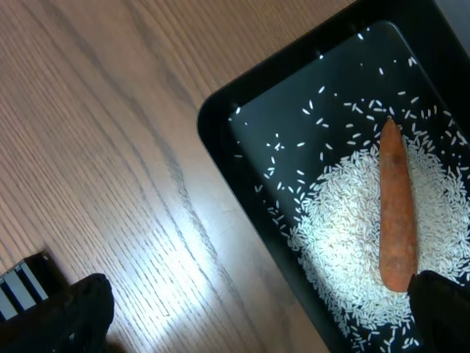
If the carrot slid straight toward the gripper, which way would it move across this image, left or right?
left
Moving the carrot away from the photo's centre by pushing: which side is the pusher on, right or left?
left
